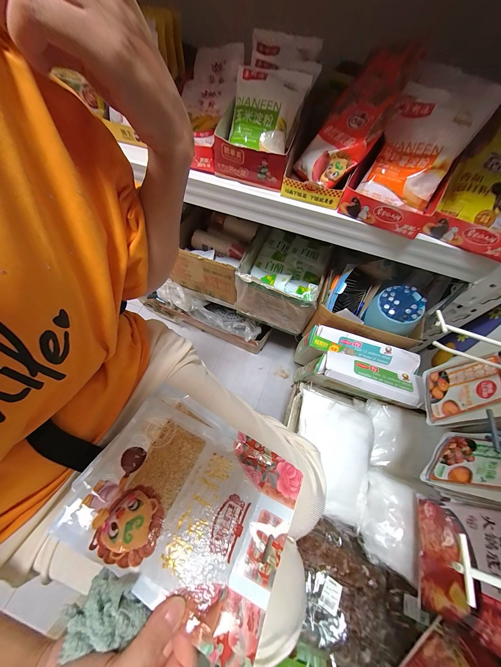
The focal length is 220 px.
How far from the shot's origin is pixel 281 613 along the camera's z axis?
0.783ft

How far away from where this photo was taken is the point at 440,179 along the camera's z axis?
387 millimetres

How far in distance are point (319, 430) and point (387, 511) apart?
17.7 centimetres

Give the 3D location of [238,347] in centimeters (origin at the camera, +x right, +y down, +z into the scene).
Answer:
(-4.6, 5.5, 88.9)

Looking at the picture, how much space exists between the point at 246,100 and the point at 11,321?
0.530 meters

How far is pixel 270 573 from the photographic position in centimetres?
21.4

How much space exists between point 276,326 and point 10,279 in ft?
1.978

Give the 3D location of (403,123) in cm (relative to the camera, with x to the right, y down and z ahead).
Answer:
(25.9, -35.7, 37.6)

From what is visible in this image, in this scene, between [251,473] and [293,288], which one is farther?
[293,288]

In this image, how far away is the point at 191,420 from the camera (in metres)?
0.298

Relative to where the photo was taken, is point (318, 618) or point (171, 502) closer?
point (171, 502)

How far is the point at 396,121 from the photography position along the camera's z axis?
37.2cm

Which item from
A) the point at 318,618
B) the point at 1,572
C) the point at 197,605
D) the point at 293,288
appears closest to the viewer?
the point at 197,605

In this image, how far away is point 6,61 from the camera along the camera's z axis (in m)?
0.142

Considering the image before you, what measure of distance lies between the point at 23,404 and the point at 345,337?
1.874 feet

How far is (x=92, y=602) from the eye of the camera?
185 millimetres

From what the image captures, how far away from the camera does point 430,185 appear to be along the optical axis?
1.279 ft

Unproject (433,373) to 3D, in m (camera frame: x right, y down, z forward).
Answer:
(0.364, 0.079, 0.442)

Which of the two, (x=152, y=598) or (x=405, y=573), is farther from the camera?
(x=405, y=573)

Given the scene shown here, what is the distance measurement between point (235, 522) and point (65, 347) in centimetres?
24.0

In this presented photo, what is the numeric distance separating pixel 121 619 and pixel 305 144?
0.955m

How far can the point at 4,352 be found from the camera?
0.157 metres

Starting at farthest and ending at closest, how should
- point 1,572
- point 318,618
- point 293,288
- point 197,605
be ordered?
point 293,288
point 318,618
point 1,572
point 197,605
